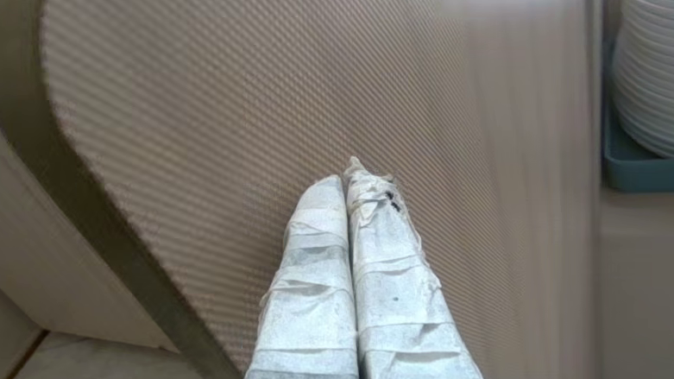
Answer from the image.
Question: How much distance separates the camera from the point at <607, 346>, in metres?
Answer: Approximately 0.71 m.

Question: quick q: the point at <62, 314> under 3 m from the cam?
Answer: yes

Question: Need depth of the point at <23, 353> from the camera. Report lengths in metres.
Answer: It's 1.36 m away.

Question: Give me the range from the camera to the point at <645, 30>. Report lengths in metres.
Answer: I'd say 0.57 m.

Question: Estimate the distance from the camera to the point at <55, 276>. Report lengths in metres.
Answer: About 1.11 m.

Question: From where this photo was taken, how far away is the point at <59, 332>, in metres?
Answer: It's 1.41 m away.

